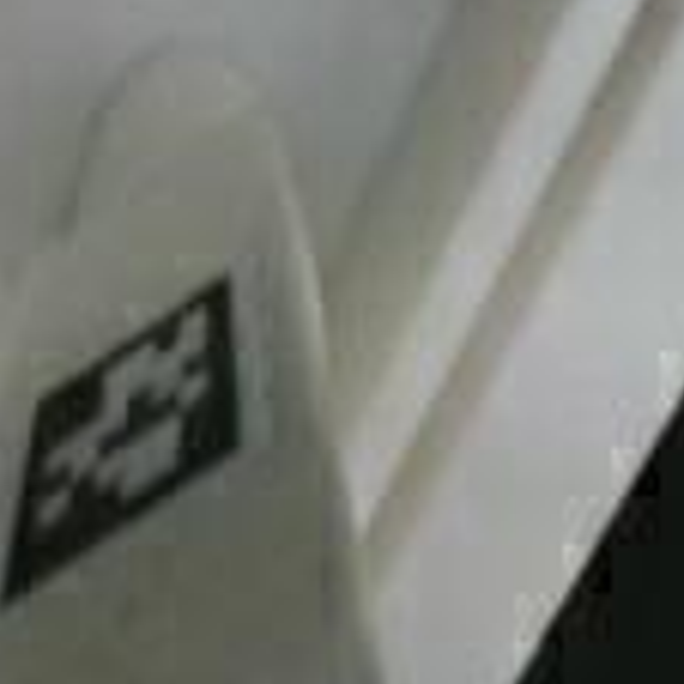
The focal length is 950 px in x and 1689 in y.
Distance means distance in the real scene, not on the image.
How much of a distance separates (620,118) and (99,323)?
0.207 feet

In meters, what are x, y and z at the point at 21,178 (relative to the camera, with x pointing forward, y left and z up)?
(0.134, 0.046, 0.013)

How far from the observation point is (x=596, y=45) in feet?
0.38

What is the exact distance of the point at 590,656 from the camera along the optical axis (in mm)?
171

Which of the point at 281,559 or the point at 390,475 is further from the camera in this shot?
the point at 390,475

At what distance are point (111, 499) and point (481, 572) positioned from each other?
0.214 ft

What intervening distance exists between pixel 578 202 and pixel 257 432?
0.06m

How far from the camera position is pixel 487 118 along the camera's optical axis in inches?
4.77

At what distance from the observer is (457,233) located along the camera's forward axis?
0.389 feet

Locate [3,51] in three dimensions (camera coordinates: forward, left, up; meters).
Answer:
(0.129, 0.048, 0.023)

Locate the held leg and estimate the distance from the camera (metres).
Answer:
[136, 487], 0.077 metres

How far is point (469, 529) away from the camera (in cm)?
12.8

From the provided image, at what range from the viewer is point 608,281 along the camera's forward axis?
122 mm

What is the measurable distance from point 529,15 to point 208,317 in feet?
0.17

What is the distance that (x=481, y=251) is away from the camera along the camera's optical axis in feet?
0.39

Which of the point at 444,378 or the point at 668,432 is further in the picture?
the point at 668,432

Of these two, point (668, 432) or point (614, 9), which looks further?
point (668, 432)

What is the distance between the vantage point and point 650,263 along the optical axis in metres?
0.12
